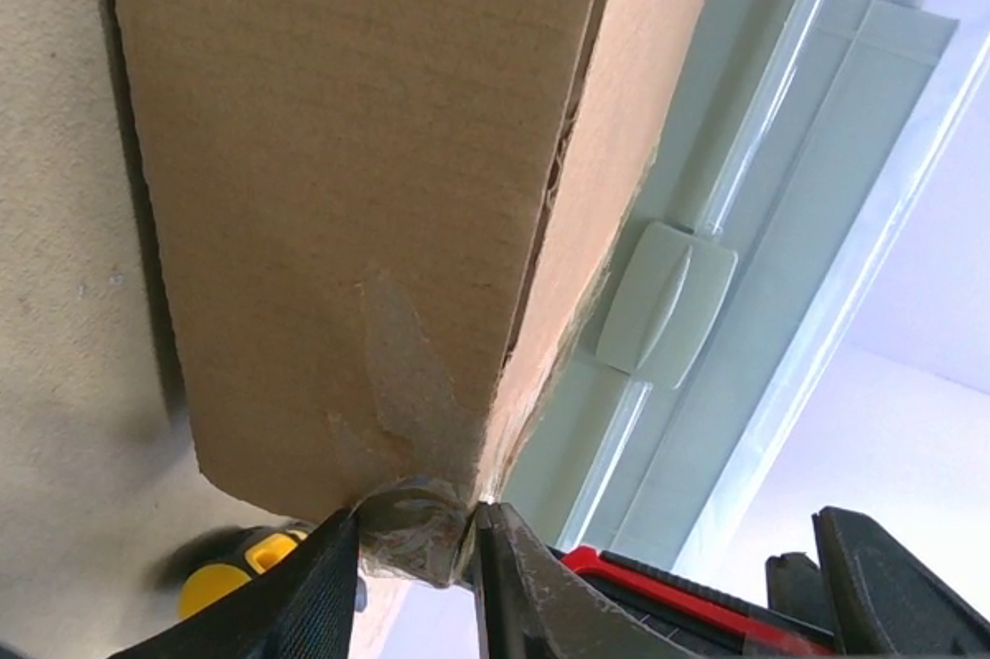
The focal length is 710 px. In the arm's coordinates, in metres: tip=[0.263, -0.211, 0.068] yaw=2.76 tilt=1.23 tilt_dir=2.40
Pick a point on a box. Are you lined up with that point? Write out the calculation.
Box: pixel (397, 140)
Where the gripper would land, going straight down: (178, 419)
Error right in the picture ≈ 0.030 m
Error up in the picture ≈ 0.073 m
Picture right, in the arm's axes = (cos(yaw), sin(yaw)) = (cos(2.76), sin(2.76)) = (-0.928, 0.372)
Picture up, in the arm's axes = (-sin(yaw), cos(yaw)) = (-0.372, -0.928)
Move = error right × picture right + error up × picture up = 0.030 × (-0.928, 0.372) + 0.073 × (-0.372, -0.928) = (-0.055, -0.057) m
Target = tip + move = (0.263, -0.211) + (-0.055, -0.057) = (0.208, -0.268) m
Length of the move = √((-0.055)² + (-0.057)²) = 0.079 m
Lined up (within 0.02 m)? 0.079 ≥ 0.02, so no
